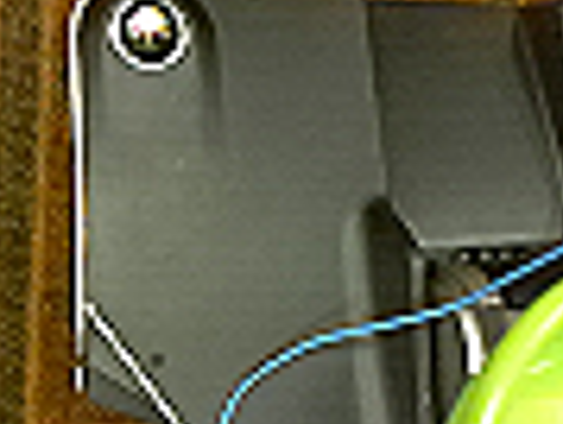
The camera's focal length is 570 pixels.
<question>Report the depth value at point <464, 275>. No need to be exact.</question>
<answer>~0.38m</answer>
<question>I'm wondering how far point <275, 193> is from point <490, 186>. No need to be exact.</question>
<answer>~0.20m</answer>
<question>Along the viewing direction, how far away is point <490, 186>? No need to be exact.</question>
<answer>~0.49m</answer>
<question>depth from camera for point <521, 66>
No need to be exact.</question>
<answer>~0.53m</answer>
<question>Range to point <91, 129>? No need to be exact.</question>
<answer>~0.42m</answer>
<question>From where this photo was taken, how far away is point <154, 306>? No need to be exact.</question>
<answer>~0.39m</answer>
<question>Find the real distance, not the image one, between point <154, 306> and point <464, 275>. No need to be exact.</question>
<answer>~0.21m</answer>
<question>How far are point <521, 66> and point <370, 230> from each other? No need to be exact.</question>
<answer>~0.25m</answer>
